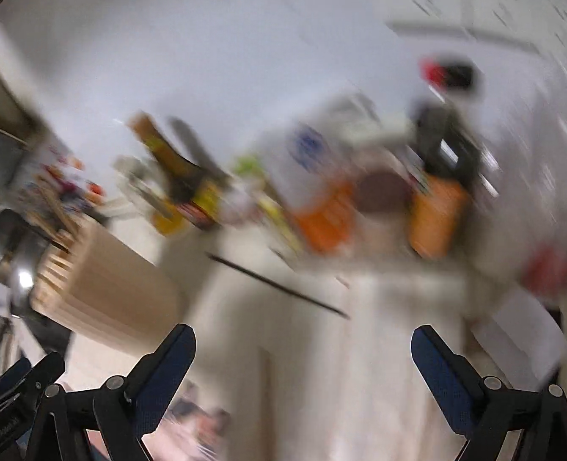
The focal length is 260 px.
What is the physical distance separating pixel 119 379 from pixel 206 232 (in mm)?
413

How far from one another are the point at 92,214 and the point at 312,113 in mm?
760

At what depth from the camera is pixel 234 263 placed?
0.40m

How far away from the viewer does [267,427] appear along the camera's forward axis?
24.7cm

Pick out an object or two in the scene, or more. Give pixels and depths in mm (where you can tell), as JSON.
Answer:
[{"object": "dark chopstick", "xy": [280, 286], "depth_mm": 353}, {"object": "pot", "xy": [4, 249]}]

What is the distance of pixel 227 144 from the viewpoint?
0.39 meters

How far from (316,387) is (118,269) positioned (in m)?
0.28

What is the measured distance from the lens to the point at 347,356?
0.27 m

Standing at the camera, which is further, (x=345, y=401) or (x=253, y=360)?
(x=253, y=360)

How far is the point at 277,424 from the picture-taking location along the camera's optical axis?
0.25 metres

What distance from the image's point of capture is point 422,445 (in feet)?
0.58

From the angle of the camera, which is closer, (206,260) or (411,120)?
(411,120)

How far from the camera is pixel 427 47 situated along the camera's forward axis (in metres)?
0.20

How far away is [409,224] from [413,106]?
5.79 inches

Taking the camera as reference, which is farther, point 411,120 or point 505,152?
point 411,120

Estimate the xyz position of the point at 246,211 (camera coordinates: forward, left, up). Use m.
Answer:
(0.422, 0.060, 0.032)

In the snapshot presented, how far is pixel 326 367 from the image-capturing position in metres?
0.27

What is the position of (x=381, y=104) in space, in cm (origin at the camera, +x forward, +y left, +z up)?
(27.8, -11.6, 15.8)
